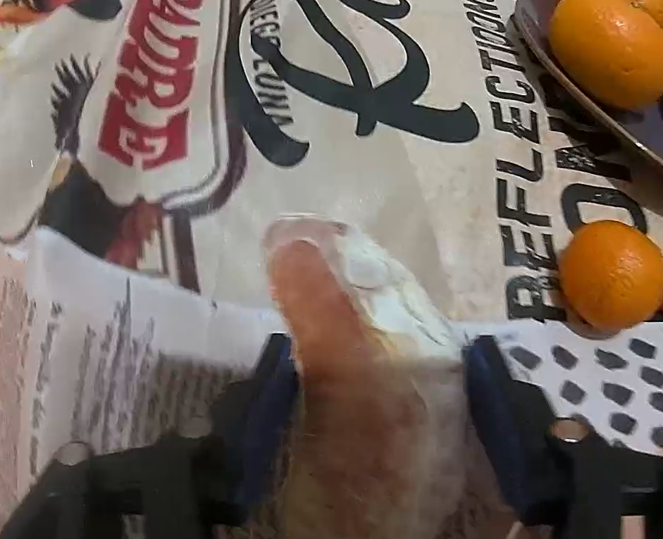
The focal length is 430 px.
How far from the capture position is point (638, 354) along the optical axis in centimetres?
12.0

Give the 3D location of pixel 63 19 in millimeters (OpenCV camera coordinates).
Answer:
(-125, -107, 143)

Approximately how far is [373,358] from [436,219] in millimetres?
57

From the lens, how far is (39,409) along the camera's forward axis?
86 millimetres

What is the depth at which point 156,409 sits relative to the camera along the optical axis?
10.4 cm

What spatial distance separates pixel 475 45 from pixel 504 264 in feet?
0.37

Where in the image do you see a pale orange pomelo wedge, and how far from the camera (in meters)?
(363,431), 0.100 meters

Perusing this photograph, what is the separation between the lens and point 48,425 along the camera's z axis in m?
0.09

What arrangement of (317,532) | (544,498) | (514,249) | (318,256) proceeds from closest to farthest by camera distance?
(544,498) < (317,532) < (318,256) < (514,249)

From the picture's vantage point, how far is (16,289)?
125 millimetres

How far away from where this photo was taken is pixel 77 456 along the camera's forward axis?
70mm

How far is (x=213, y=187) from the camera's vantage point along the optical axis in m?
0.14

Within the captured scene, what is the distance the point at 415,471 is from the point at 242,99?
13.5 cm

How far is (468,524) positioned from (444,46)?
0.19 metres

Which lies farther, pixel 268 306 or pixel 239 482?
pixel 268 306

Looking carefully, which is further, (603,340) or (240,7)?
(240,7)

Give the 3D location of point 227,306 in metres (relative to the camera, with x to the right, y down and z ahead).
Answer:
(-0.031, 0.011, 0.124)

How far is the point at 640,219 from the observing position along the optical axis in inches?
5.64
